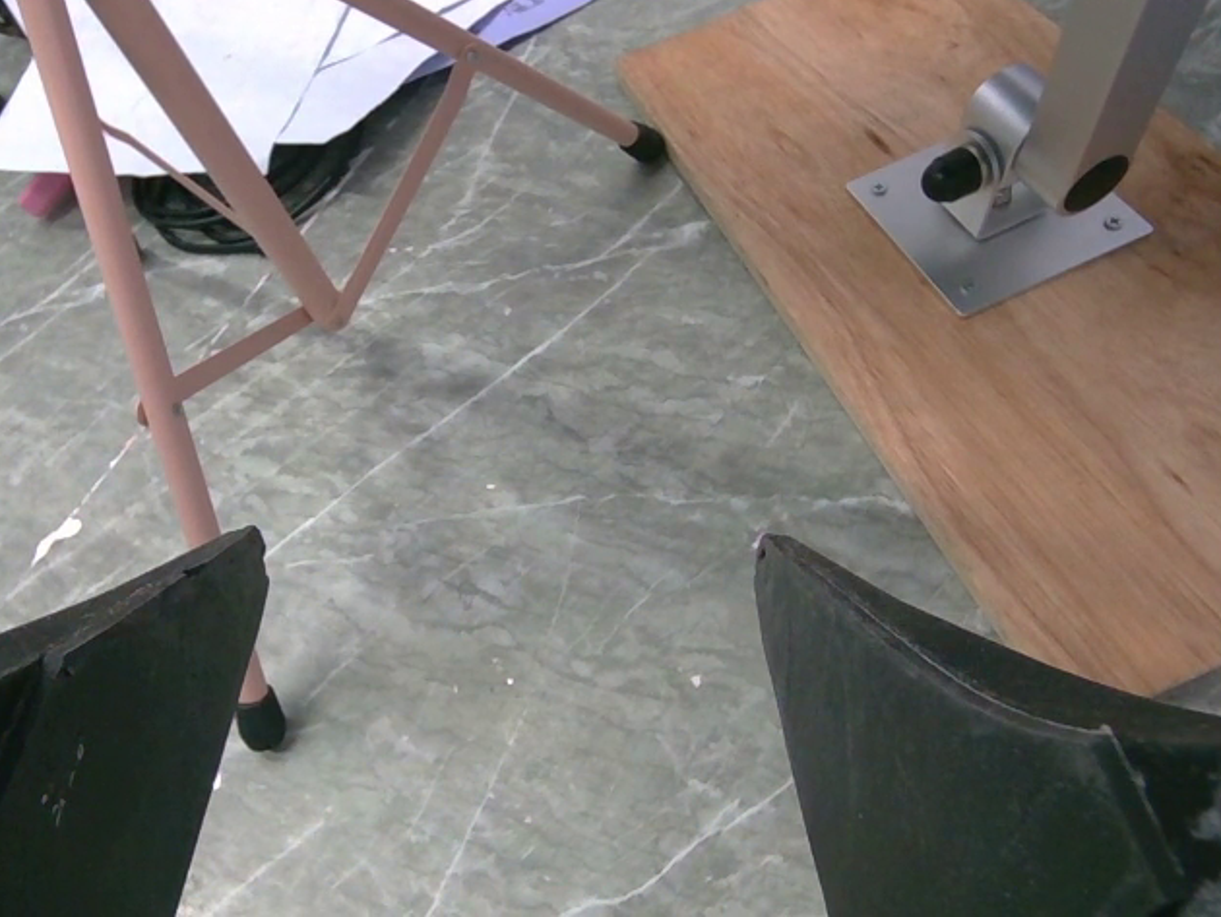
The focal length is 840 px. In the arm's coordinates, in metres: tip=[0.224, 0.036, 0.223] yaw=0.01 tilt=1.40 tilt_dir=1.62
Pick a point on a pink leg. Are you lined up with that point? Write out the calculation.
Pink leg: at (57, 53)
Where the gripper would land, going straight down: (648, 763)
Gap right in the image ≈ -0.146 m
Gap up in the image ≈ 0.178 m
Image right, in the arm's axes = (cos(yaw), sin(yaw)) = (cos(0.01), sin(0.01)) = (1.000, 0.010)
Image up, in the arm's axes = (-sin(yaw), cos(yaw)) = (-0.010, 1.000)
Move = gap right · image right + gap up · image up = -0.146 · (1.000, 0.010) + 0.178 · (-0.010, 1.000) = (-0.148, 0.177) m
Target = tip + move = (0.224, 0.036) + (-0.148, 0.177) = (0.076, 0.213) m
Distance to move = √((-0.148)² + 0.177²) = 0.231 m
Lined up (within 0.02 m)? 0.231 ≥ 0.02, so no
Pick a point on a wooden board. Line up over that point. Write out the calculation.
Wooden board: at (1099, 423)
Where the gripper would land, going straight down: (648, 763)
Gap right in the image ≈ 0.198 m
Gap up in the image ≈ 0.125 m
Image right, in the arm's axes = (cos(yaw), sin(yaw)) = (cos(0.01), sin(0.01)) = (1.000, 0.010)
Image up, in the arm's axes = (-sin(yaw), cos(yaw)) = (-0.010, 1.000)
Move = gap right · image right + gap up · image up = 0.198 · (1.000, 0.010) + 0.125 · (-0.010, 1.000) = (0.197, 0.127) m
Target = tip + move = (0.224, 0.036) + (0.197, 0.127) = (0.421, 0.163) m
Distance to move = √(0.197² + 0.127²) = 0.234 m
Lined up before moving (within 0.02 m)? 0.234 ≥ 0.02, so no
